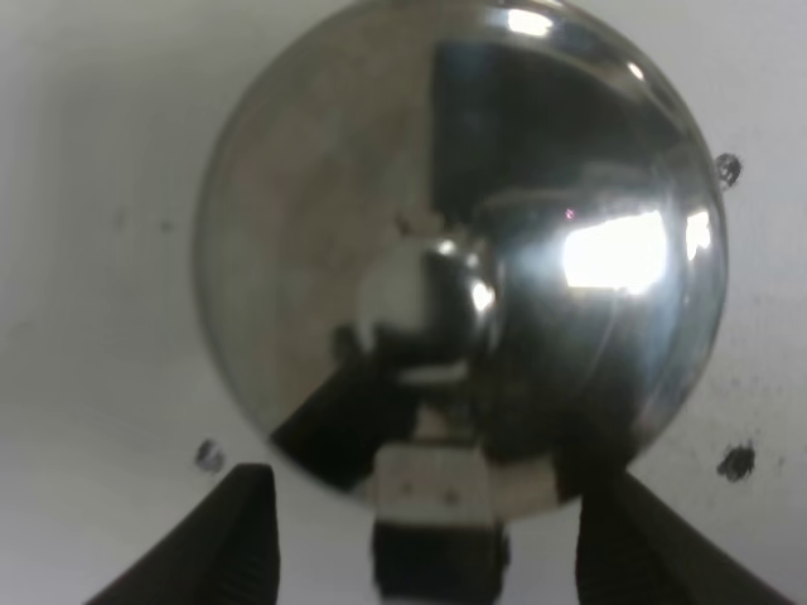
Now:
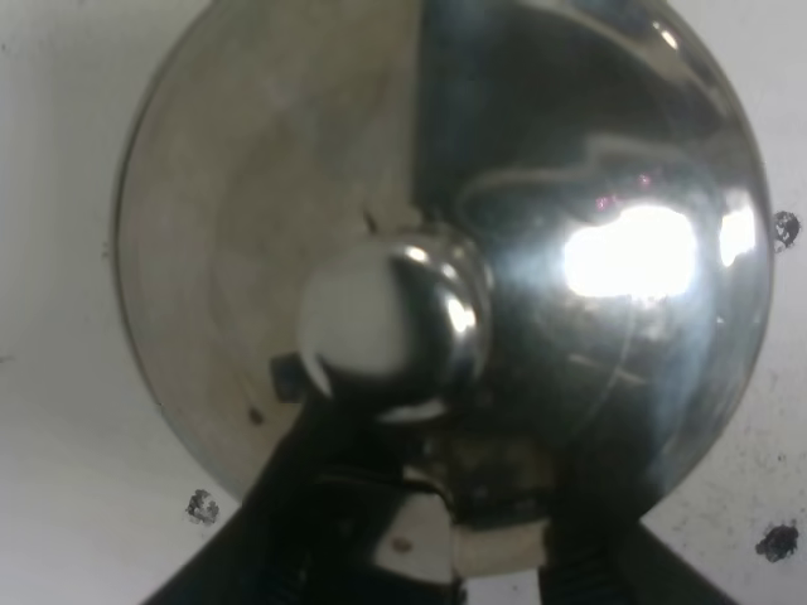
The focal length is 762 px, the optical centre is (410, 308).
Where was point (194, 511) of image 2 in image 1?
[202, 460]
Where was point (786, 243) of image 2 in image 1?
[729, 183]
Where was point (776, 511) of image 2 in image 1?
[733, 432]
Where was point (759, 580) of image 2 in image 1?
[722, 499]
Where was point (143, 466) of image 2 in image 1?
[151, 420]
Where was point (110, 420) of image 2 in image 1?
[120, 377]
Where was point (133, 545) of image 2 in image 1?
[143, 496]
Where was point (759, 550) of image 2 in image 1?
[720, 471]
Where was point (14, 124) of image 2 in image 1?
[27, 104]
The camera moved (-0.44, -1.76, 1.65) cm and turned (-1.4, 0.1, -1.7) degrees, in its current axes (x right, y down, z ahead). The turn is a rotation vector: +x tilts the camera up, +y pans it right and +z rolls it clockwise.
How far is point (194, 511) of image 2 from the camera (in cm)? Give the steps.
Same point in image 1: (202, 460)
Lens distortion: small
Corrected for the turn = (202, 460) rotated by (1.4, -0.1, 1.7) degrees = (197, 435)
Parallax in y = 435 - 511 = -76 px
Pixels from centre = 435 - 308 = 127 px
Depth = (focal length × move down - pixels from centre × move ahead) / parallax = (762 × (-1.76) - 127 × 1.65) / (-76) = (-1341.12 - 209.55) / (-76) = -1550.67 / (-76) = 20.4 cm
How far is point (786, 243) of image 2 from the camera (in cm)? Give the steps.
Same point in image 1: (729, 183)
Lens distortion: small
Corrected for the turn = (729, 183) rotated by (1.4, -0.1, 1.7) degrees = (733, 173)
Parallax in y = 173 - 243 = -70 px
Pixels from centre = 173 - 308 = -135 px
Depth = (focal length × move down - pixels from centre × move ahead) / parallax = (762 × (-1.76) - (-135) × 1.65) / (-70) = (-1341.12 - (-222.75)) / (-70) = -1118.37 / (-70) = 16.0 cm
